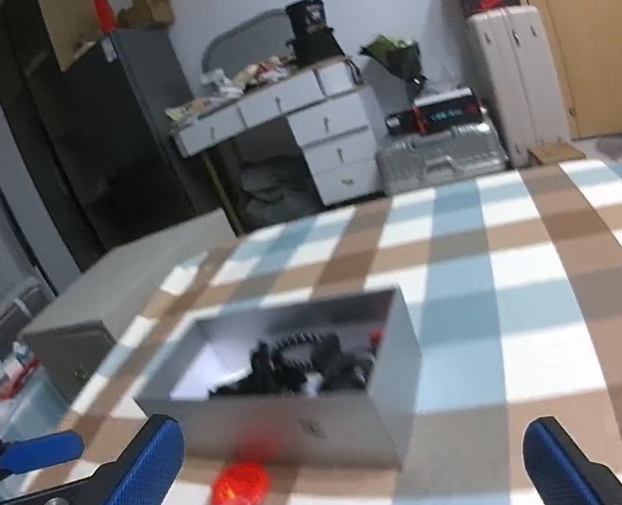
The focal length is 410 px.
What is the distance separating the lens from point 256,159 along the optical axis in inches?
92.36

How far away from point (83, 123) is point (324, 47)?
1.438 meters

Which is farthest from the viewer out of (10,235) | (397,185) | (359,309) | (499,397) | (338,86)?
(10,235)

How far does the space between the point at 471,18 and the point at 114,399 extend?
1.677 meters

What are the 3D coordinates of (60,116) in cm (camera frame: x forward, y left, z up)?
(214.7, 159.7, 89.5)

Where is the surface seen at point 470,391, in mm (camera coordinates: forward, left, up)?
(232, -100, -86)

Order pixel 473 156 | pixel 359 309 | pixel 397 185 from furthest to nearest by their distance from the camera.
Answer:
pixel 397 185 → pixel 473 156 → pixel 359 309

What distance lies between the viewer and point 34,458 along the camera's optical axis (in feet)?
0.581

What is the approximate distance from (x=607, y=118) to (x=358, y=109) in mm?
1355

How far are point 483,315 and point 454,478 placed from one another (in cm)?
14.4

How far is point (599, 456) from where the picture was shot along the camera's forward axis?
14.9 centimetres

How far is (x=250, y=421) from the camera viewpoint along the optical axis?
0.223 metres

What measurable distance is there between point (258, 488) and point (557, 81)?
66.33 inches

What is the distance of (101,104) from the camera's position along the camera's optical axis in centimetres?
194.8

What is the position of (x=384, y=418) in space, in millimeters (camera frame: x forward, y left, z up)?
(191, -36, -83)

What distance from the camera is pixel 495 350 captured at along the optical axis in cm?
25.4

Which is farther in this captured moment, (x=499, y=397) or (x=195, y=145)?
(x=195, y=145)

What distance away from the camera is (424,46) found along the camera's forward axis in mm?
1837

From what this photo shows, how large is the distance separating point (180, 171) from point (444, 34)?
4.990 ft

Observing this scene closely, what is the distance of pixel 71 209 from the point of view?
2487mm

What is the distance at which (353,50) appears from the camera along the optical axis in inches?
76.71

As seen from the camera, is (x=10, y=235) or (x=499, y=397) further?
(x=10, y=235)

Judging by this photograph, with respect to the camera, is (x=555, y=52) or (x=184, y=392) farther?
(x=555, y=52)
